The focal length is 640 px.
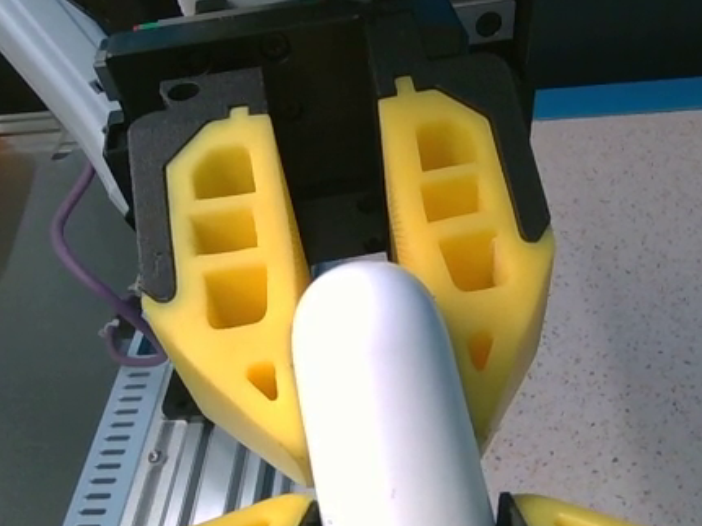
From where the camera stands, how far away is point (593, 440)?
40.5cm

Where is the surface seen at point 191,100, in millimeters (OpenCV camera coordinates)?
(-30, -30, 123)

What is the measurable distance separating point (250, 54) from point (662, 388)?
0.392 metres

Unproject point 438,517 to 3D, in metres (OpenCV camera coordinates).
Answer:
(0.010, 0.030, 0.074)

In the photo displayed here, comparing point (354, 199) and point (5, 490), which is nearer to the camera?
point (354, 199)

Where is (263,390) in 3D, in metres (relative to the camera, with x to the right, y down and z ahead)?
(-0.014, 0.020, 0.103)

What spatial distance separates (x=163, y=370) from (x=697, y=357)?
400 millimetres

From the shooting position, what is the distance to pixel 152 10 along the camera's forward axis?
233 millimetres

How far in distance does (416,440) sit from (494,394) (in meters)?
0.025

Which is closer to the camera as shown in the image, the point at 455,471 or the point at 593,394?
the point at 455,471

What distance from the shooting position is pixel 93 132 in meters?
0.406

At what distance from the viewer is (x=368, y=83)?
144 millimetres

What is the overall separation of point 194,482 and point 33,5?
313 millimetres

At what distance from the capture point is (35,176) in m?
0.721

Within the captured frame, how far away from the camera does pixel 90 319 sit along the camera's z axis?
0.557 meters

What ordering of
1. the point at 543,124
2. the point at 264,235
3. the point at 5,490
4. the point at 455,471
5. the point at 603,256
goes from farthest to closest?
the point at 543,124
the point at 603,256
the point at 5,490
the point at 264,235
the point at 455,471

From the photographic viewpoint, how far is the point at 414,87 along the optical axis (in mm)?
120

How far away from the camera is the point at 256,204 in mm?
112

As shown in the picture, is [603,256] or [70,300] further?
[70,300]

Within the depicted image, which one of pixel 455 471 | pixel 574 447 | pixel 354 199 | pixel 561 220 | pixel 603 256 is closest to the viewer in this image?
pixel 455 471

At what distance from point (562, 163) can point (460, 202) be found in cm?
53.0

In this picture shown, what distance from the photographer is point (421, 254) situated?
0.108 metres

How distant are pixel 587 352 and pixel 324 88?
14.60 inches
